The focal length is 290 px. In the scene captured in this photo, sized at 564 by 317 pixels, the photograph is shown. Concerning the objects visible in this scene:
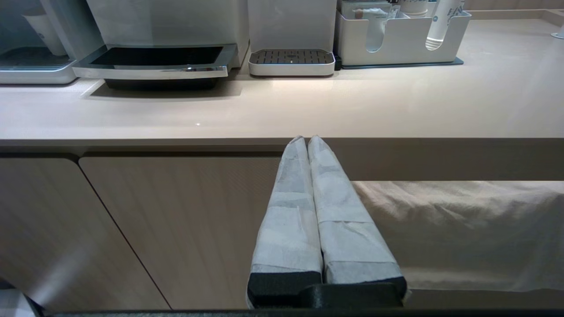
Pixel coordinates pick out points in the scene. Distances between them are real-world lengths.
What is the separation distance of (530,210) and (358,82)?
23.17 inches

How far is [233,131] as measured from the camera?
0.477 meters

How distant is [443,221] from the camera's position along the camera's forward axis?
2.531ft

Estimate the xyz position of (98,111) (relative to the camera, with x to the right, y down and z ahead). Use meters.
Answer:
(-0.347, -0.096, 0.537)

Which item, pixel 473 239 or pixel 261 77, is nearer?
pixel 261 77

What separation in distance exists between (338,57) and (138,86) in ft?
1.466

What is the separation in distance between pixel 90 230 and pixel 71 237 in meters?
0.071

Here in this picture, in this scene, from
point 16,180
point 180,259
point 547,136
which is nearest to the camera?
point 547,136

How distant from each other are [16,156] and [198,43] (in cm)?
39.7

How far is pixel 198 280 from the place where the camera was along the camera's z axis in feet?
2.540

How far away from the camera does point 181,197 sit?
0.549 metres

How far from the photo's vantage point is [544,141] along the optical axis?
1.510 feet

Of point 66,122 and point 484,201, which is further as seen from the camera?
point 484,201

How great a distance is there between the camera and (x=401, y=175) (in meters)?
0.518

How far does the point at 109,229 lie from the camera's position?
63.1cm

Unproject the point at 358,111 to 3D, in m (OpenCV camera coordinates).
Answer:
(0.139, -0.093, 0.525)

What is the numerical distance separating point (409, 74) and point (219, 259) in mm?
622

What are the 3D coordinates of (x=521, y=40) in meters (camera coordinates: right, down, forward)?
(0.674, -0.344, 0.808)

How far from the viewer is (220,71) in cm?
54.2

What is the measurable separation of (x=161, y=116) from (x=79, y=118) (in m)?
0.151

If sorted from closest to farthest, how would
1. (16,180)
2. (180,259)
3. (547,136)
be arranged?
(547,136), (16,180), (180,259)

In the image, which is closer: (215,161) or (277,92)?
(215,161)

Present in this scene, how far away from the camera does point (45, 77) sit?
1.998ft
